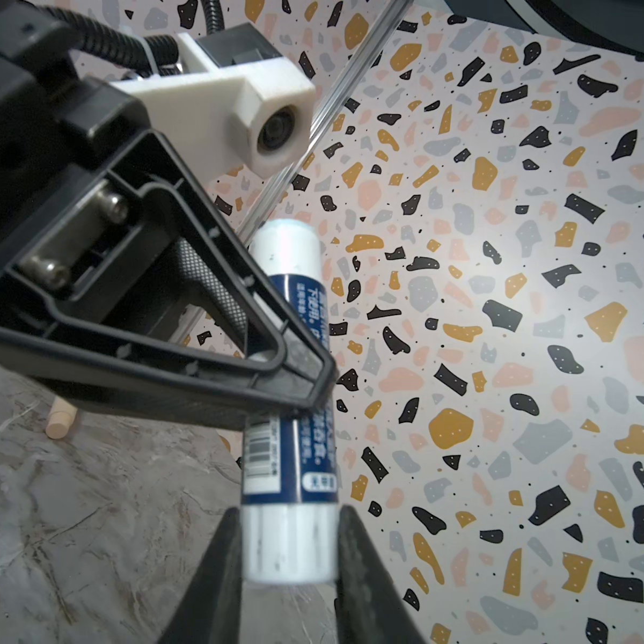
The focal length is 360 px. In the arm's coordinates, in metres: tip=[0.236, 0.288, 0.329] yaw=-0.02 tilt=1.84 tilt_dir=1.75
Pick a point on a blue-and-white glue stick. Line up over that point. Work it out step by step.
Blue-and-white glue stick: pixel (289, 479)
Spot straight below the gripper: (286, 525)
Error right in the picture ≈ -0.009 m
Error up in the picture ≈ -0.008 m, ignoring height (the point only appears above the landing spot because of the viewpoint)
Picture right, in the arm's axes = (cos(yaw), sin(yaw)) = (cos(-0.02), sin(-0.02)) = (1.000, -0.020)
Picture up, in the arm's axes = (-sin(yaw), cos(yaw)) = (0.020, 1.000)
Move = error right × picture right + error up × picture up = -0.009 × (1.000, -0.020) + (-0.008) × (0.020, 1.000) = (-0.009, -0.008) m
Target = tip + move = (0.236, 0.288) + (-0.009, -0.008) = (0.227, 0.280) m
Distance to move = √((-0.009)² + (-0.008)²) = 0.012 m
Lined up to begin with (within 0.02 m)? 0.012 < 0.02, so yes
